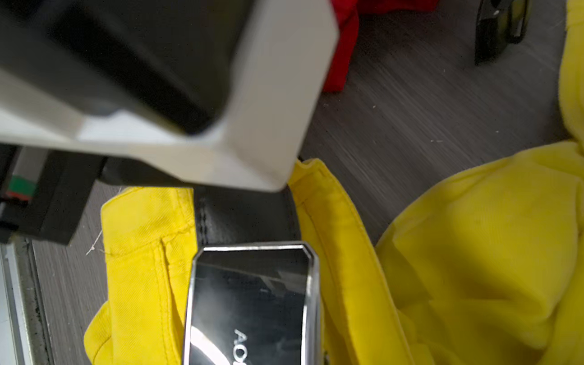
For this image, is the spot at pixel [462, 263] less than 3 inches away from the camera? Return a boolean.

false

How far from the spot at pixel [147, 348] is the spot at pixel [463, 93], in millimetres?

291

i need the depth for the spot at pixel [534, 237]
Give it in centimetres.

16.4

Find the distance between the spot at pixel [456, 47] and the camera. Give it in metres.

0.293

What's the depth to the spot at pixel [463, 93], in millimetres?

274

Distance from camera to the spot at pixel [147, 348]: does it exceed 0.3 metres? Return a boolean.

false

